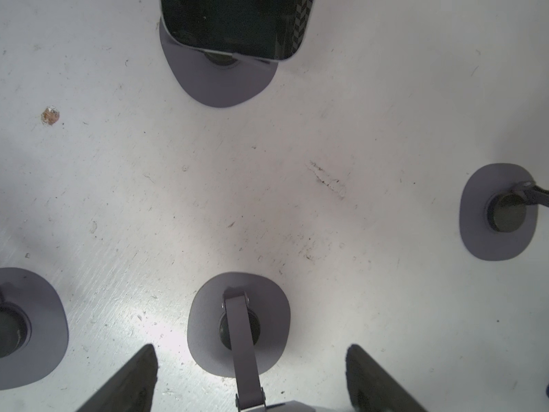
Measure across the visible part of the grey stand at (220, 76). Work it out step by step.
True size ≈ 7.3 cm
Endpoints: (165, 56), (261, 91)
Size in pixels = √((261 - 165)² + (91 - 56)²) = 102 px
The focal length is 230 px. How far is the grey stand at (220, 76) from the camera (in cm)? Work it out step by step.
Depth = focal length × true size / size in pixels = 230 × 7.3 / 102 = 16.5 cm
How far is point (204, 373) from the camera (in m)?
0.187
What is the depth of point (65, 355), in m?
0.173
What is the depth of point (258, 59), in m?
0.125
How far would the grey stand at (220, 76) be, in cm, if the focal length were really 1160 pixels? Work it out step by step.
Depth = focal length × true size / size in pixels = 1160 × 7.3 / 102 = 83.0 cm
